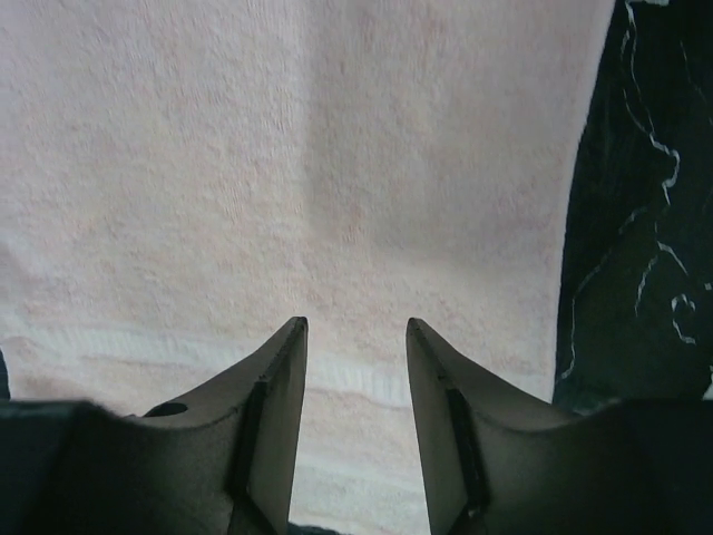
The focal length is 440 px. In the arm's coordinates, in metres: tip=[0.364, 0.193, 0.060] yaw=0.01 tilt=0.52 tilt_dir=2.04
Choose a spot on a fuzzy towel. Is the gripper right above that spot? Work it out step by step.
Fuzzy towel: at (226, 167)
Spot straight below the gripper: (385, 271)
Gap right in the picture ≈ -0.071 m
Gap up in the picture ≈ 0.044 m
Picture right, in the arm's axes = (cos(yaw), sin(yaw)) = (cos(0.01), sin(0.01)) = (1.000, 0.010)
Picture up, in the arm's axes = (-sin(yaw), cos(yaw)) = (-0.010, 1.000)
Move = gap right · picture right + gap up · picture up = -0.071 · (1.000, 0.010) + 0.044 · (-0.010, 1.000) = (-0.071, 0.043) m
New position = tip + move = (0.364, 0.193) + (-0.071, 0.043) = (0.293, 0.236) m
Distance to move = √((-0.071)² + 0.043²) = 0.083 m
Lined up (within 0.02 m)? 0.083 ≥ 0.02, so no
